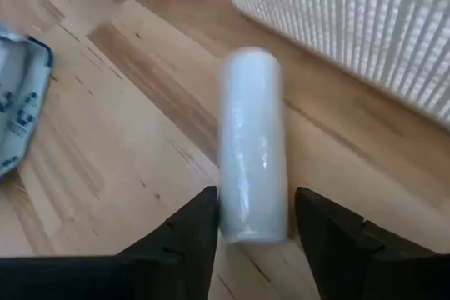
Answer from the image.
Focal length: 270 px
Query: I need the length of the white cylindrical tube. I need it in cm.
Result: 8.0 cm
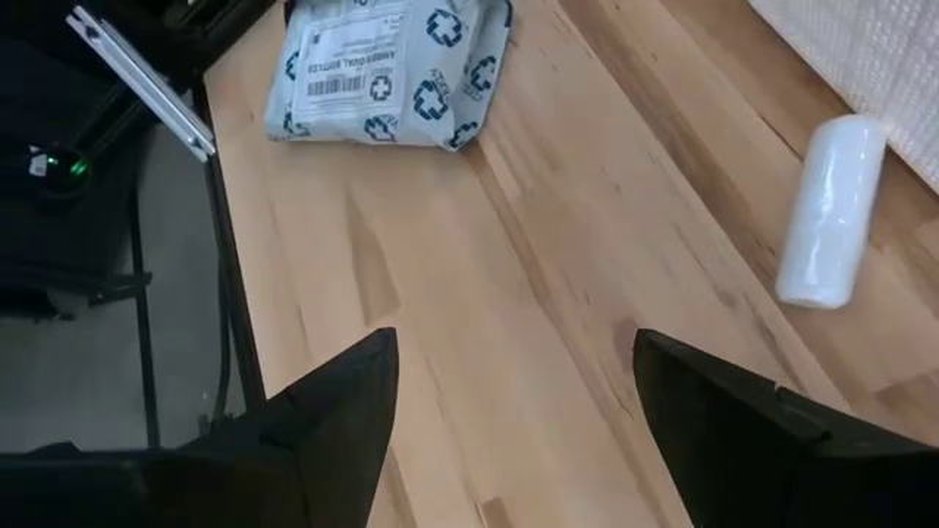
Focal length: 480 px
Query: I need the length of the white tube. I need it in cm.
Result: 8.1 cm
